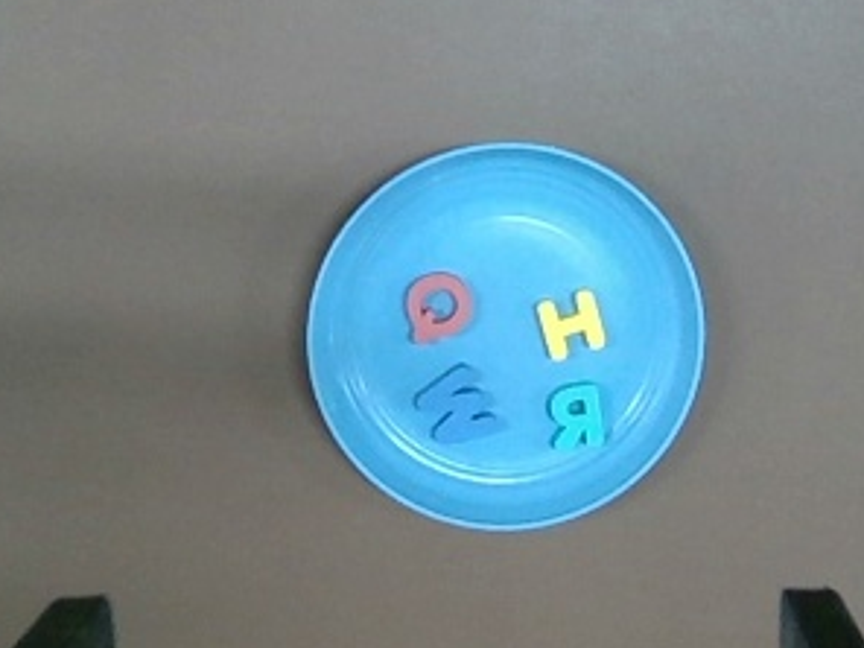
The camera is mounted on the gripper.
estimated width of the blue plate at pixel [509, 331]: 197 millimeters
